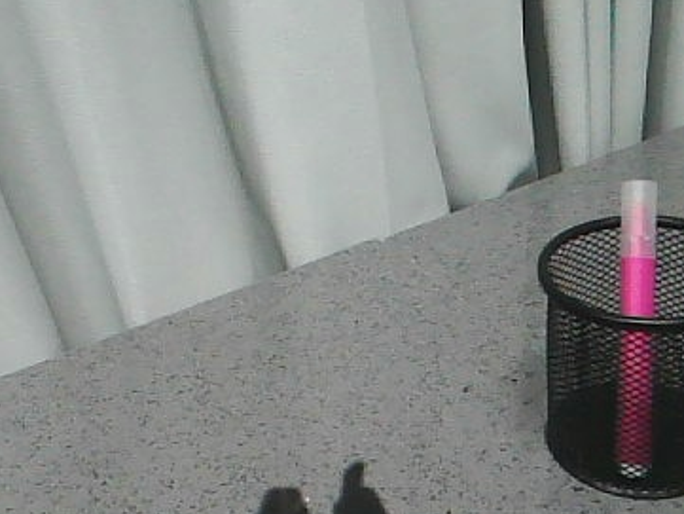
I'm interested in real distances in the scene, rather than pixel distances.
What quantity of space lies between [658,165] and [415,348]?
27.4cm

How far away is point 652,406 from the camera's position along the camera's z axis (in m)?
0.389

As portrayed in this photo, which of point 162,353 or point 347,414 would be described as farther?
point 162,353

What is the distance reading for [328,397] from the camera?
49.8cm

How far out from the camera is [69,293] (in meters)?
0.576

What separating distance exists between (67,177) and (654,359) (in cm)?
33.9

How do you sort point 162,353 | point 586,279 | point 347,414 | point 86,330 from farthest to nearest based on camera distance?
point 86,330 > point 162,353 > point 347,414 > point 586,279

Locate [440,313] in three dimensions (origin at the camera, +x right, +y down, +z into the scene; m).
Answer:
(0.059, 0.034, 0.557)

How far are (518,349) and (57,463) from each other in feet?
0.828

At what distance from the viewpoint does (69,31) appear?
483 millimetres

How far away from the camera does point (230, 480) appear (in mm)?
449

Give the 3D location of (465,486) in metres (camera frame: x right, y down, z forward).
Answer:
(0.057, 0.106, 0.428)

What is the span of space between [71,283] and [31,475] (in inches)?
5.65

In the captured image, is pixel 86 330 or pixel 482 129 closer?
pixel 86 330

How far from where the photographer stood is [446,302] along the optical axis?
0.566 metres

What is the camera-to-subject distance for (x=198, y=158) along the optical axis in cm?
56.4

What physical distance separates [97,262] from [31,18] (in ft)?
0.504

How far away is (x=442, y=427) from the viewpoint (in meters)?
0.467

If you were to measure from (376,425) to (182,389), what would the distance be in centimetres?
11.5

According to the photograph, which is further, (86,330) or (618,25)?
(618,25)

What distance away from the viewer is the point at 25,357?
1.804 ft

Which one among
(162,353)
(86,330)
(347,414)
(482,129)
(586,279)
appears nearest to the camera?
(586,279)

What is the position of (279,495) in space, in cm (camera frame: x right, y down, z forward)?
(-0.7, 2.8, 10.8)
